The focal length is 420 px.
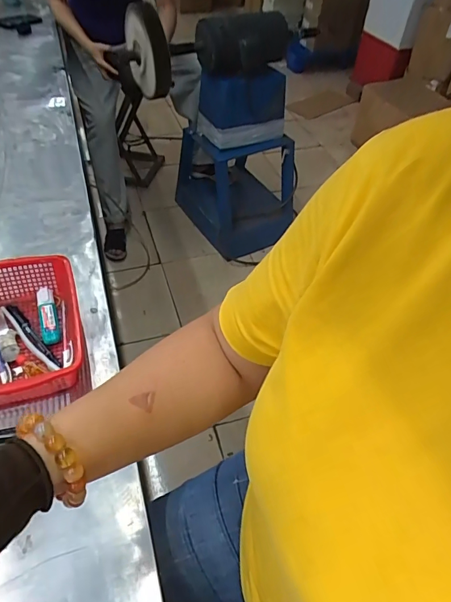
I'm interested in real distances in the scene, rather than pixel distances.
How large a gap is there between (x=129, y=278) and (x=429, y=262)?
162.4 cm

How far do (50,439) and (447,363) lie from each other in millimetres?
225

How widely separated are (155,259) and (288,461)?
66.54 inches

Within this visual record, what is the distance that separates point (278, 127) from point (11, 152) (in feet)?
3.570

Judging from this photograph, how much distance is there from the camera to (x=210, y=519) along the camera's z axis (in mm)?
481

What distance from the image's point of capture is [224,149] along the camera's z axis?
64.73 inches

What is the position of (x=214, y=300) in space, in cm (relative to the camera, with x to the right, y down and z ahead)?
(-4.5, -0.4, 177.8)

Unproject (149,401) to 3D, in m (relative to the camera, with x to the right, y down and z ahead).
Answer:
(-0.055, 0.073, 0.306)

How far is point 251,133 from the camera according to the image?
166.2 centimetres

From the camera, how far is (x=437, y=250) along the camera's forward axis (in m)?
0.205

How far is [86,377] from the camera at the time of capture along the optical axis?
1.855 ft

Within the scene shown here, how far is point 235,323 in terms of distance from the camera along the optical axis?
1.039ft

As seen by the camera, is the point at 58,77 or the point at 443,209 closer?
the point at 443,209

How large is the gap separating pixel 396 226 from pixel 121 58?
1790 mm

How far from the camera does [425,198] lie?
20.8 cm

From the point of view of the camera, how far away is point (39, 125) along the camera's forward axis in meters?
1.060

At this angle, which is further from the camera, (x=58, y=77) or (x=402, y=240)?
(x=58, y=77)

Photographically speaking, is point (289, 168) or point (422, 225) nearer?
point (422, 225)

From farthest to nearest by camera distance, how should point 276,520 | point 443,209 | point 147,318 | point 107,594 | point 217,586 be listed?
point 147,318 > point 217,586 > point 107,594 > point 276,520 > point 443,209

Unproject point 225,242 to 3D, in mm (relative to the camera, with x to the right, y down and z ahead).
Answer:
(-1, -256, 1843)

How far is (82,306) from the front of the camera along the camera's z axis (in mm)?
650

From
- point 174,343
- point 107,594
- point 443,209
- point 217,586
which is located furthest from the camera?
point 217,586

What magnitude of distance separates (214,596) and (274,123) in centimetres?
161.0
